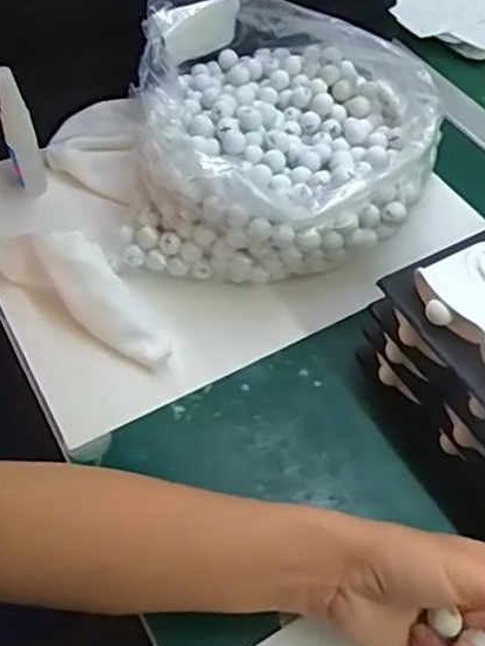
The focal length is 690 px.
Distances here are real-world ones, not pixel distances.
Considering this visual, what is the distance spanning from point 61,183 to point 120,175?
49 mm

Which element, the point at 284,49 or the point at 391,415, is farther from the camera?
the point at 284,49

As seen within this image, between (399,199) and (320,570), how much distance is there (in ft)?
0.872

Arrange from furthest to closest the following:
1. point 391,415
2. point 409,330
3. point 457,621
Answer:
point 391,415
point 409,330
point 457,621

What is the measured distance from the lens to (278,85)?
21.70 inches

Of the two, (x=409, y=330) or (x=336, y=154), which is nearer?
(x=409, y=330)

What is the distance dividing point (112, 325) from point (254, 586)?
20.6 cm

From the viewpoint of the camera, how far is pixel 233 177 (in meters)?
0.442

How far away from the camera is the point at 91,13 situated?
537 millimetres

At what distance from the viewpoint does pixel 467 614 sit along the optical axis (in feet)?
1.151

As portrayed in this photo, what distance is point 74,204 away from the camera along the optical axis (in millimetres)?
566

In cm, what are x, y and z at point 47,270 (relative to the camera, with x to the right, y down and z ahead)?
(-13.5, -3.6, 48.4)

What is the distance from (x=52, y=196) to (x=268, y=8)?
23.3cm

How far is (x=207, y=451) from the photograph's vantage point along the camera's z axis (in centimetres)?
44.0

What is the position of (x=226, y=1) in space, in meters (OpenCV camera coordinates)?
(-0.013, -0.250, 0.533)

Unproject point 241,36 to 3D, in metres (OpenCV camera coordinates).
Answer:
(-0.001, -0.238, 0.570)

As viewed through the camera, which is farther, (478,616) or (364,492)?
(364,492)

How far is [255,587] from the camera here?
0.352 metres

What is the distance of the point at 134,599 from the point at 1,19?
0.415 m

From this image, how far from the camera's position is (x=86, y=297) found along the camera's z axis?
0.477 meters

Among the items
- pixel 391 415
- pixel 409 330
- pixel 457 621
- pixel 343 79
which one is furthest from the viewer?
pixel 343 79

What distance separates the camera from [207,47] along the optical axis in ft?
1.833

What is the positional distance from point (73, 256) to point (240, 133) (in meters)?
0.147
